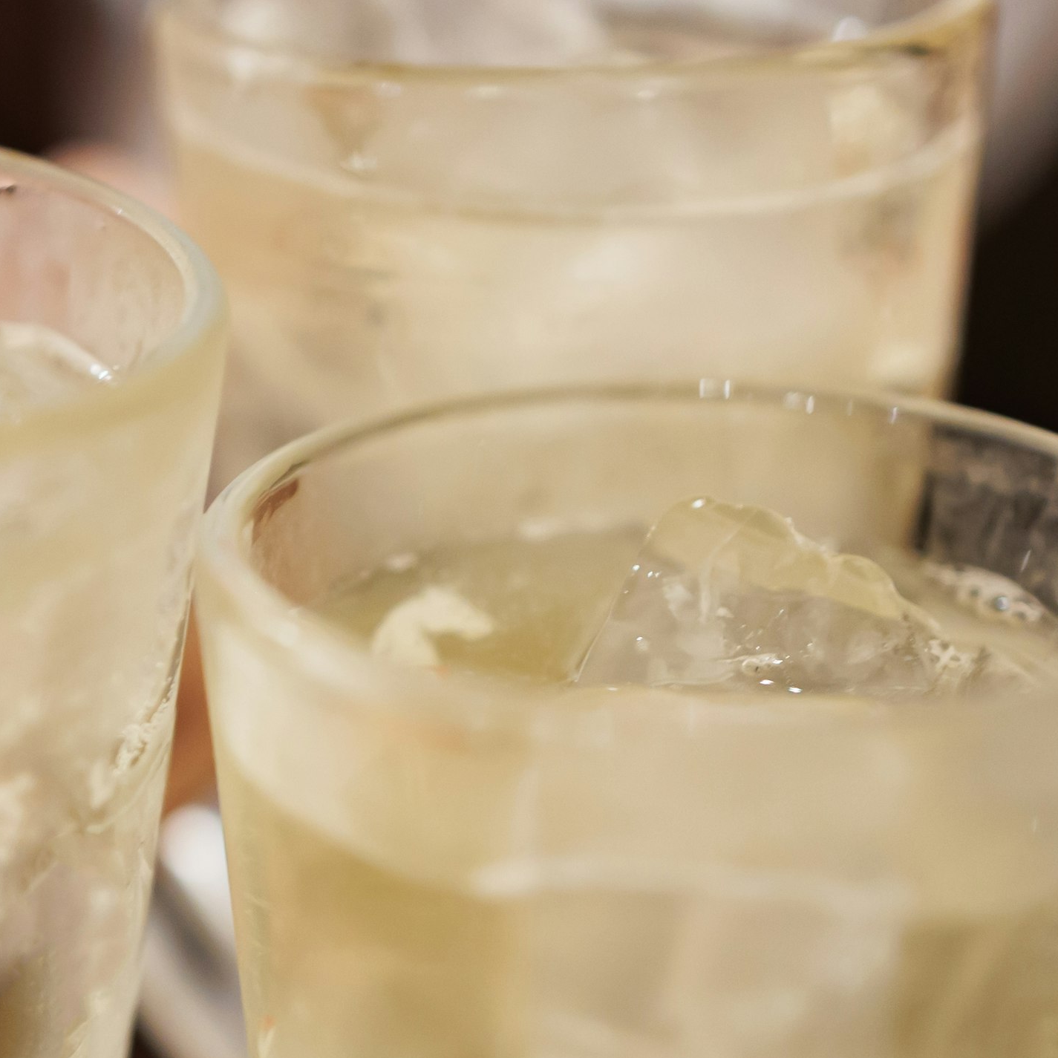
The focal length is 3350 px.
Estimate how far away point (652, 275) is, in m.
0.361
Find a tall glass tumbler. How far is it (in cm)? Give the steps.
Position in the image: (578, 154)
Endpoints: (179, 171), (977, 136)
Size in pixels = sqrt((977 - 179)^2 + (171 - 136)^2) = 799 px
Real size ≈ 8.8 cm
Distance = focal length * real size / size in pixels = 3350 * 8.8 / 799 = 36.9 cm
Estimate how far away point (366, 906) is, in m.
0.251
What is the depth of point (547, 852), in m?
0.239
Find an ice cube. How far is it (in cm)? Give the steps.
Position in the image: (769, 615)
Endpoints: (624, 592), (988, 655)
Size in pixels = sqrt((988 - 624)^2 + (655 - 592)^2) = 369 px
Real size ≈ 3.1 cm
Distance = focal length * real size / size in pixels = 3350 * 3.1 / 369 = 28.1 cm
